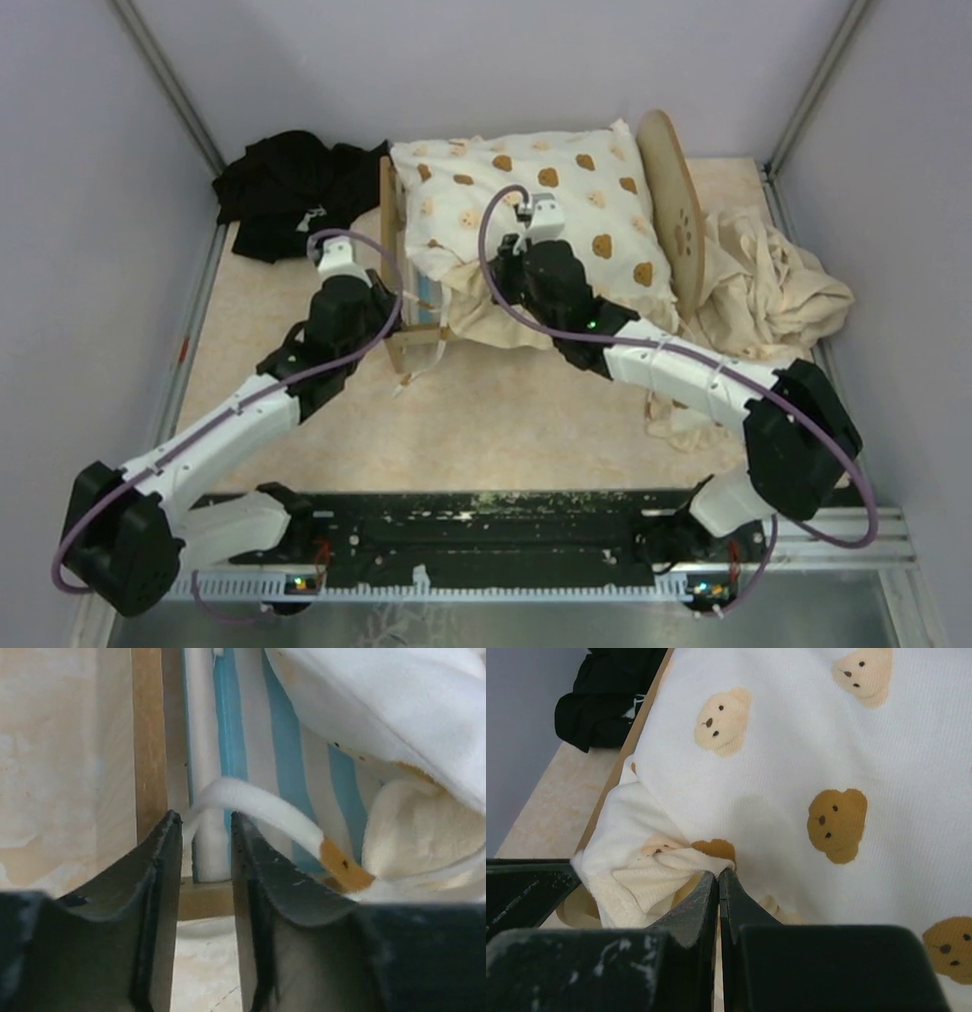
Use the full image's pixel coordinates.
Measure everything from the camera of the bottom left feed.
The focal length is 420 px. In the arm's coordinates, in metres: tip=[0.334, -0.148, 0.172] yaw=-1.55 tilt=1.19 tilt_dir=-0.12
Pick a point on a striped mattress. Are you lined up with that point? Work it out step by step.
Striped mattress: pixel (284, 752)
Going straight down, the gripper lands at: (136, 859)
Gap right in the picture: about 0.067 m
Gap up in the picture: about 0.054 m
Picture right, in the arm's axes = (cos(yaw), sin(yaw)) = (cos(-1.55), sin(-1.55)) = (0.021, -1.000)
Picture up, in the arm's axes = (-sin(yaw), cos(yaw)) = (1.000, 0.021)
Move = gap right * picture right + gap up * picture up = 0.067 * (0.021, -1.000) + 0.054 * (1.000, 0.021) = (0.055, -0.066) m
New position = tip + move = (0.334, -0.148) + (0.055, -0.066) = (0.389, -0.214) m
Length of the move = sqrt(0.055^2 + (-0.066)^2) = 0.086 m
Lined up (within 0.02 m)? 0.086 >= 0.02, so no
